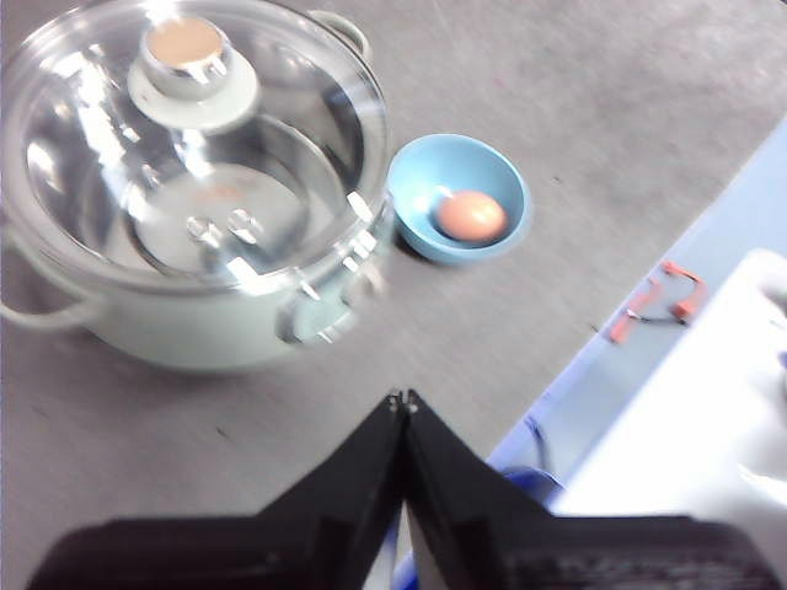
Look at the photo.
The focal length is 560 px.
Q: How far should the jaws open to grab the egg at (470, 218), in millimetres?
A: 62mm
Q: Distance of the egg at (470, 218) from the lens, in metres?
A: 0.47m
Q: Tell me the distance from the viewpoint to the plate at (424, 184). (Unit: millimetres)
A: 500mm
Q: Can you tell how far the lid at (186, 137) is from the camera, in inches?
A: 13in
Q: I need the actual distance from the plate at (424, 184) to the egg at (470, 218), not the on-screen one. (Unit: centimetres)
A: 6cm
